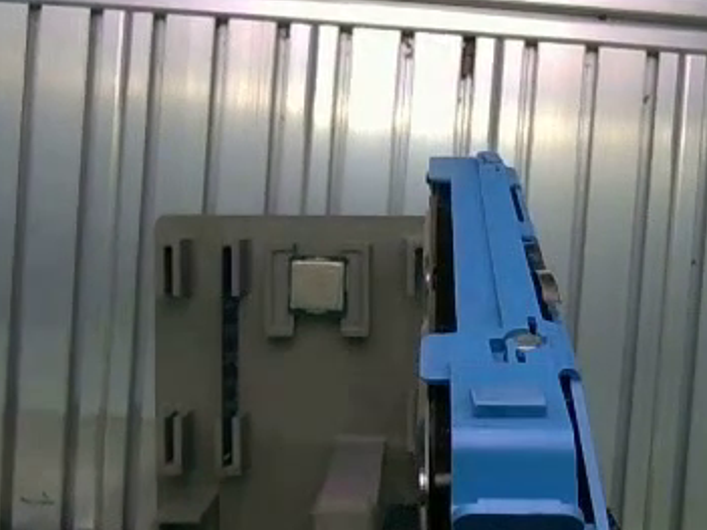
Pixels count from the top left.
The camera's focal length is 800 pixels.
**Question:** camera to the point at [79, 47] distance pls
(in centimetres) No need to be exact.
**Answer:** ~53 centimetres

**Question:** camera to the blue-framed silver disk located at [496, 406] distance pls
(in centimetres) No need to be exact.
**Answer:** ~11 centimetres

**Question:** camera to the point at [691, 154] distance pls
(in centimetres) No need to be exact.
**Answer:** ~50 centimetres

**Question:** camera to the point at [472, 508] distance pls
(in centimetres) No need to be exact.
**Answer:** ~11 centimetres

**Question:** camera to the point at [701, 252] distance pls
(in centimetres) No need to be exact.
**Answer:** ~50 centimetres

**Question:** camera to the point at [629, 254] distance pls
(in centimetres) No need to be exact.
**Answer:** ~51 centimetres

